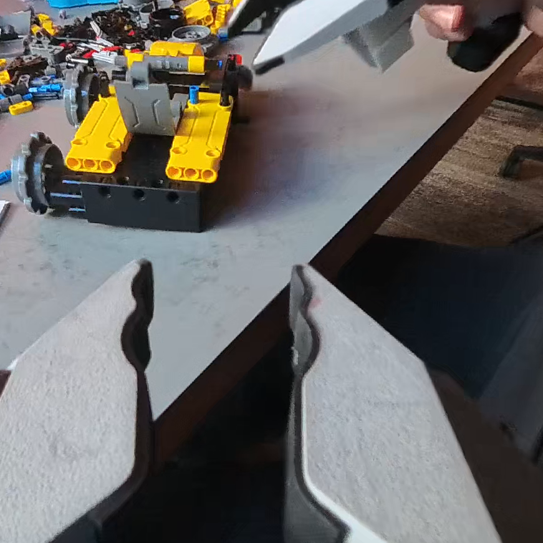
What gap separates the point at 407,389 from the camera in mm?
90

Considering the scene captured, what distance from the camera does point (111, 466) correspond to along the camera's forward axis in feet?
0.23

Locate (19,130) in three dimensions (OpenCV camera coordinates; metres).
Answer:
(-0.167, -0.090, 0.324)

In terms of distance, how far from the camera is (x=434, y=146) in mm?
323

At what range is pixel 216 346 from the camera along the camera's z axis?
19.6 cm

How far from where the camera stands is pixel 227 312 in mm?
210

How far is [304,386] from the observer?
9.1 centimetres

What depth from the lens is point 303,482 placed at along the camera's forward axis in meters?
0.07

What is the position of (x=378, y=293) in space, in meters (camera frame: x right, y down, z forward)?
(0.076, 0.019, 0.379)

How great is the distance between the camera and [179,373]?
18.7cm
